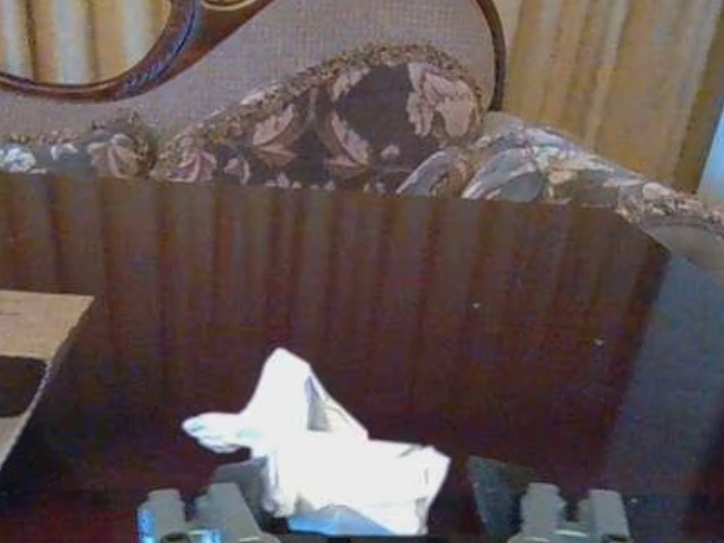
Distance of the white crumpled scrap near (314, 462) from the lens, in metres?
=> Looks like 0.208 m.
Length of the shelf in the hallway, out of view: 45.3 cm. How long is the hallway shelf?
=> The hallway shelf is 45.3 cm long.
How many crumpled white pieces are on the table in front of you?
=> Just one.
Do you think the spot at (147, 363) or the spot at (441, 304) is closer to the camera?
=> The spot at (147, 363) is closer.
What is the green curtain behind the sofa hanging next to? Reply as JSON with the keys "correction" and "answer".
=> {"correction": "The curtain is yellowish-tan, not green.", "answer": "It hangs next to the sofa's wood-trimmed back."}
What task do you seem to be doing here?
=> I seem to be reaching to pick up the crumpled white piece from the dark table.
For this image, determine the depth of the spot at (409, 184). Use metres.
=> Roughly 1.253 m.
